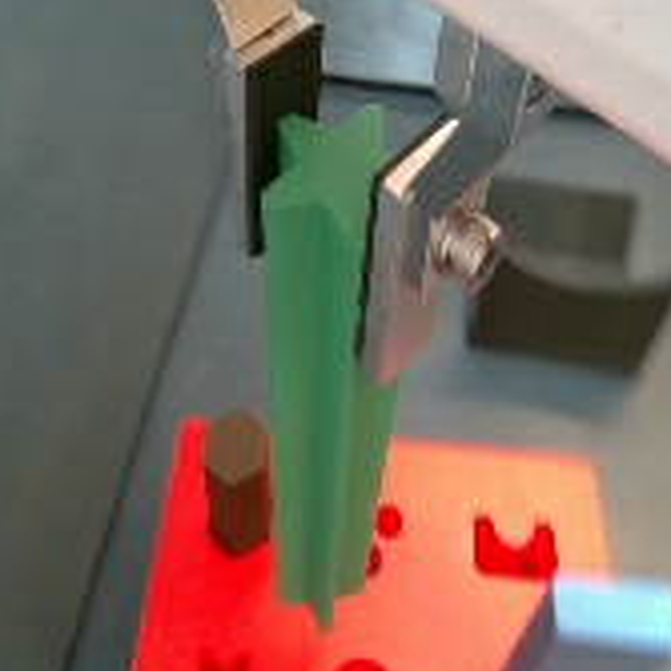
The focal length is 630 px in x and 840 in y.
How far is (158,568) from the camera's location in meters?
0.31

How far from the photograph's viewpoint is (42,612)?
1.038 ft

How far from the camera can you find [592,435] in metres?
0.42

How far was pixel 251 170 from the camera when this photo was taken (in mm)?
139

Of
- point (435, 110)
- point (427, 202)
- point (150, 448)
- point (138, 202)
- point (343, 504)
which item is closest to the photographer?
point (427, 202)

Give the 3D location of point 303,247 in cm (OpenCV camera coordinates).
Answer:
(-0.7, -1.4, 13.4)

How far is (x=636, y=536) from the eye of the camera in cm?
38.4

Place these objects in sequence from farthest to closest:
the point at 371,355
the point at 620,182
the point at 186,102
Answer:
the point at 620,182 > the point at 186,102 > the point at 371,355

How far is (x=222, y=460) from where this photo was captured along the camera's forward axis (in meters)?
0.28

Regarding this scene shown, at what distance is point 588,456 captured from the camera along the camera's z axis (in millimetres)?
413

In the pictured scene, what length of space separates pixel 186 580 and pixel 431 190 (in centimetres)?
24.1

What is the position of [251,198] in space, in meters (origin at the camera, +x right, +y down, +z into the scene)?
(-0.019, -0.023, 0.141)

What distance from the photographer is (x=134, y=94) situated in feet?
1.54

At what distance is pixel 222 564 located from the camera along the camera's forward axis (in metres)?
0.31

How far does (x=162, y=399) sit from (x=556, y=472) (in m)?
0.25

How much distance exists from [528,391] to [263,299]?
7.63 inches

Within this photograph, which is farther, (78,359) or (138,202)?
(138,202)

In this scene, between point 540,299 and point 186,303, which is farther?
point 186,303

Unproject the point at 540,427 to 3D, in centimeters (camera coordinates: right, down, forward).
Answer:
(13.4, 4.6, 42.2)

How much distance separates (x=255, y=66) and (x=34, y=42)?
35.2 centimetres

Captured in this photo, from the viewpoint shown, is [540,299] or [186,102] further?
[186,102]

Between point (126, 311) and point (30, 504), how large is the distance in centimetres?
12.2

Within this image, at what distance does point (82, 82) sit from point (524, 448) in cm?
35.2
